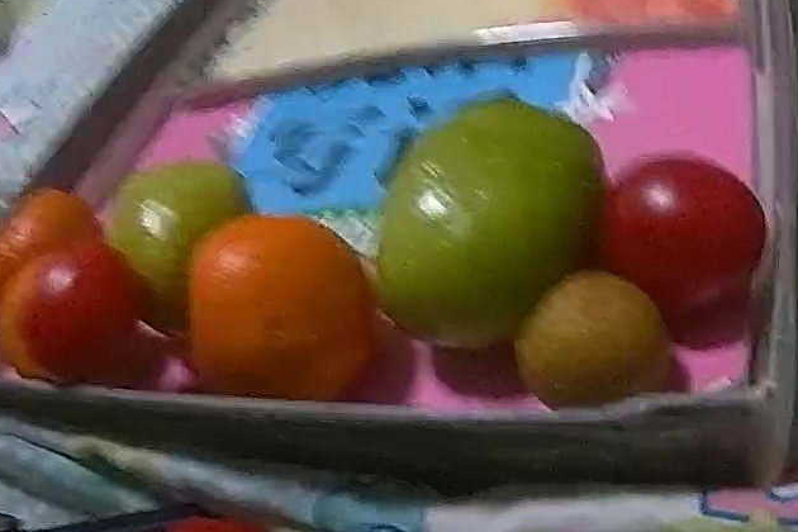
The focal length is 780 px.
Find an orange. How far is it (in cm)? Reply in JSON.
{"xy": [281, 308], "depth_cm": 13.8}
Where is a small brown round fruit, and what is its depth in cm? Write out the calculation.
Location: (592, 342)
Opposite edges: (516, 360), (660, 317)
Apparent span = √((660 - 516)² + (360 - 317)²) = 150 px
Actual span ≈ 2.6 cm
Distance from the camera = focal length · actual span / apparent span = 780 · 2.6 / 150 = 13.5 cm
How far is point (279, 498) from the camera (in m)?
0.143
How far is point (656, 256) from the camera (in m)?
0.136
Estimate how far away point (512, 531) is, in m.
0.126
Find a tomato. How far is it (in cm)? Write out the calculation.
Location: (683, 228)
Opposite edges: (620, 178), (748, 287)
Apparent span = √((748 - 620)² + (287 - 178)²) = 168 px
Actual span ≈ 3.1 cm
Distance from the camera = focal length · actual span / apparent span = 780 · 3.1 / 168 = 14.4 cm
